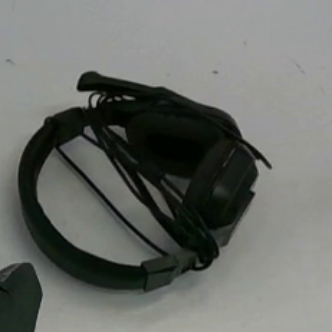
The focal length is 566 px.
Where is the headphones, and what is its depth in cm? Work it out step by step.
Pixel: (135, 197)
Edges: (40, 131), (229, 240)
Size in pixels = sqrt((229 - 40)**2 + (240 - 131)**2) = 218 px
True size ~ 16.8 cm
Depth = focal length * true size / size in pixels = 566 * 16.8 / 218 = 43.6 cm
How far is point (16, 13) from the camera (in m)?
0.55
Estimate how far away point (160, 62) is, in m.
0.58
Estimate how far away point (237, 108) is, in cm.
57.4
